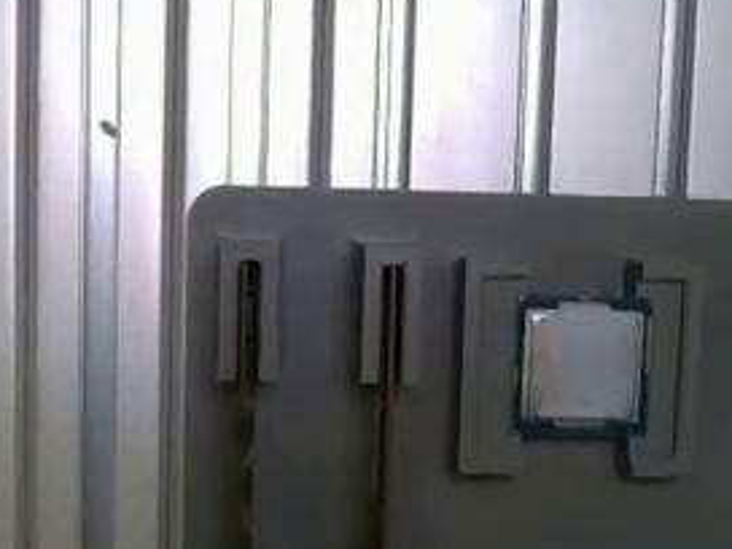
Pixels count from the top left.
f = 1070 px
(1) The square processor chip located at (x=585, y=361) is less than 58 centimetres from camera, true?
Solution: yes
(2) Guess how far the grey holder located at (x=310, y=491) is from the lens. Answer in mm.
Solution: 286 millimetres.
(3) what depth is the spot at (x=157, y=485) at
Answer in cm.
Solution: The depth is 29.0 centimetres.
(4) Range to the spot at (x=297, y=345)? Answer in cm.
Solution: Close to 28.3 centimetres.
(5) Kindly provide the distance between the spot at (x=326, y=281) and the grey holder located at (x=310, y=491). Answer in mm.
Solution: It's about 57 millimetres.
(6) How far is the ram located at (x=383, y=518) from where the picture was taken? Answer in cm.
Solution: Roughly 28.5 centimetres.
